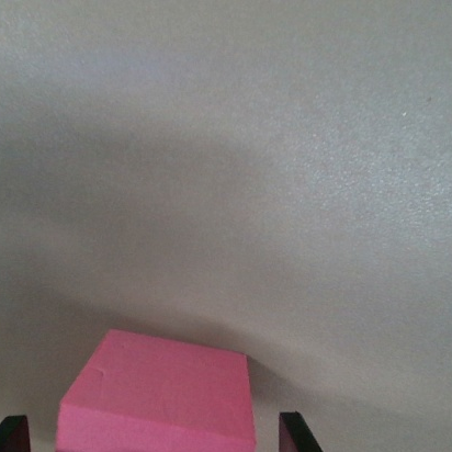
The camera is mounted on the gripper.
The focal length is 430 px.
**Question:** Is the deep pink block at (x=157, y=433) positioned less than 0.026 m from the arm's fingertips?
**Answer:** nope

